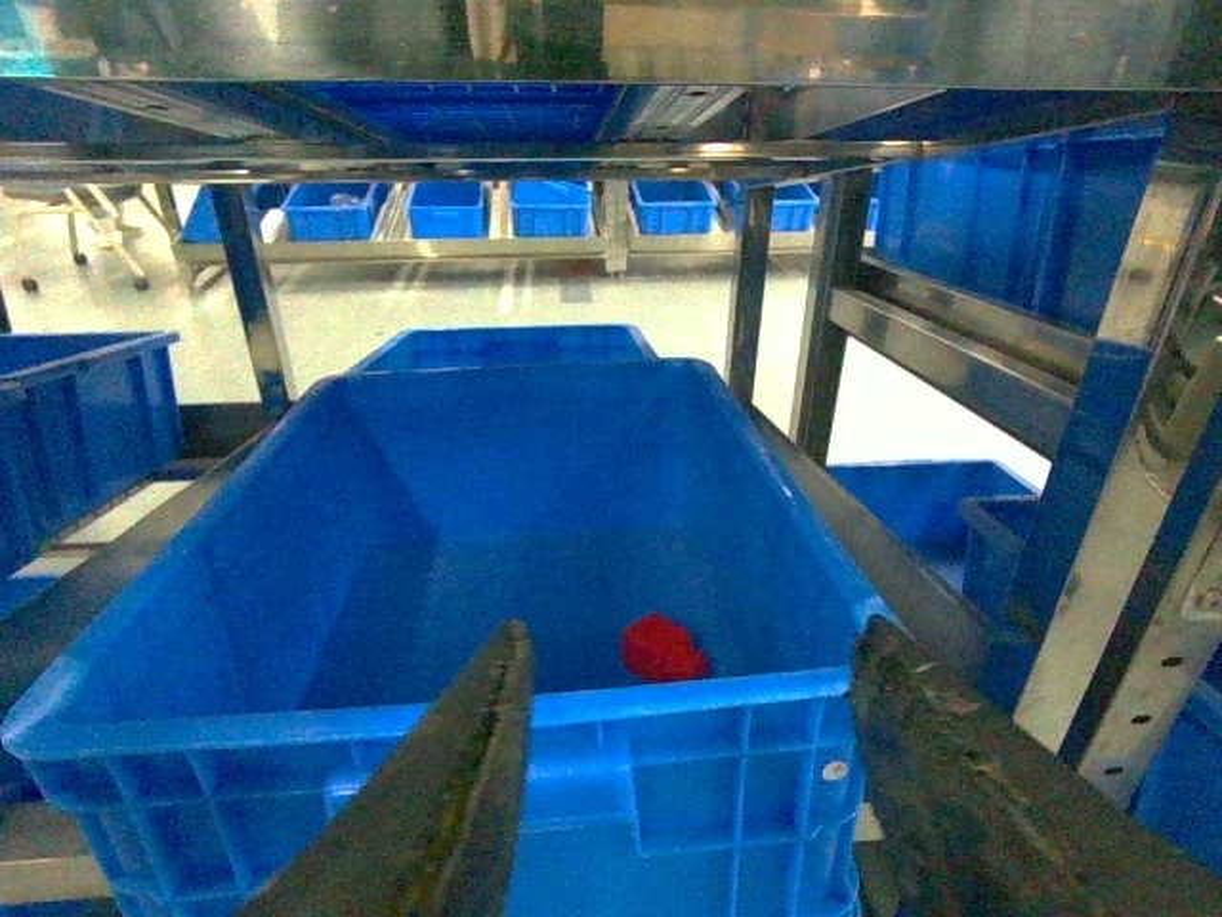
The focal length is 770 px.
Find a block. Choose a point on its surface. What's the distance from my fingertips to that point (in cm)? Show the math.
Where the fingertips would meet: at (690, 651), depth ≈ 10.1 cm
Block: at (661, 646), depth ≈ 51.4 cm
Forward = object depth − fingertip depth = 51.4 − 10.1 = 41.3 cm
Right of the fingertips ≈ 1.8 cm
Down from the fingertips ≈ 9.1 cm
Distance = √(forward² + right² + down²) = √(41.3² + 1.8² + 9.1²) = 42.3 cm
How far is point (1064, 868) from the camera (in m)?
0.06
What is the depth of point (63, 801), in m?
0.27
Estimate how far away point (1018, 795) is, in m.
0.07
